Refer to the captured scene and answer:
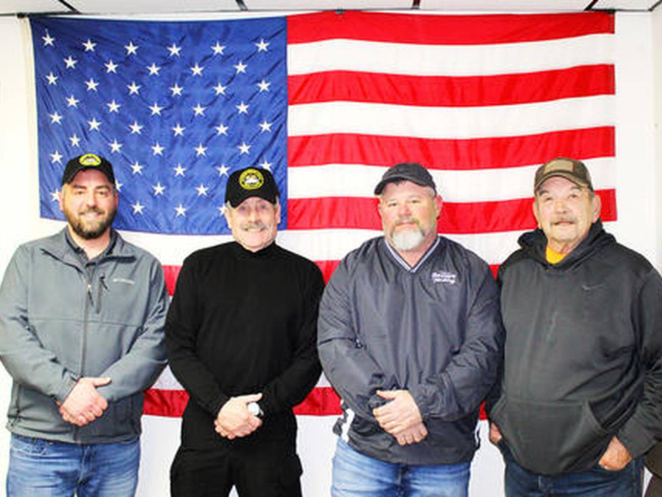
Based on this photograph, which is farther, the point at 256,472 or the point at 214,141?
the point at 214,141

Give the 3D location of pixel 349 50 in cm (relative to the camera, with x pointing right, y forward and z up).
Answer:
(11, 329, 113)

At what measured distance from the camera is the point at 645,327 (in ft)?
7.20

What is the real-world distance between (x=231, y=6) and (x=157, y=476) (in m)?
2.73

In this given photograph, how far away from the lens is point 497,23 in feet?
10.8

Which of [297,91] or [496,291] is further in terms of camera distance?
[297,91]

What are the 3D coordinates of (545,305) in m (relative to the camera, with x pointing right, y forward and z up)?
(0.87, 2.32, -0.23)

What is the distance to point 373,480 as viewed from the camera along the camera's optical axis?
7.87 ft

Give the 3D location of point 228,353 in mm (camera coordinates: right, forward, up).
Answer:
(-456, 2598, -470)

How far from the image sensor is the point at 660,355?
2.19 metres

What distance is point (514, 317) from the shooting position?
240cm

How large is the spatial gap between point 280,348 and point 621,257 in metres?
1.49

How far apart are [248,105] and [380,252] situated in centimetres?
130

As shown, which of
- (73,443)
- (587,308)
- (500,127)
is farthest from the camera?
(500,127)

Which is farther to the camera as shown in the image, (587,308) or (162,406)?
(162,406)

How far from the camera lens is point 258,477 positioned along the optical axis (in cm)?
251

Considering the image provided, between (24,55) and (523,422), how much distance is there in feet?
11.0

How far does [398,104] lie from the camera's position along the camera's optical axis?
3266 millimetres

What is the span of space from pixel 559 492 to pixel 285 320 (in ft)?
4.39

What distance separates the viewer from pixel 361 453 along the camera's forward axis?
7.96ft

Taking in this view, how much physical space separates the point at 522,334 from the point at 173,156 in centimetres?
217

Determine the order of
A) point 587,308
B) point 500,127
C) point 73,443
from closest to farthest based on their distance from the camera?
point 587,308
point 73,443
point 500,127

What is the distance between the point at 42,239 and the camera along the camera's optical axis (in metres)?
2.91
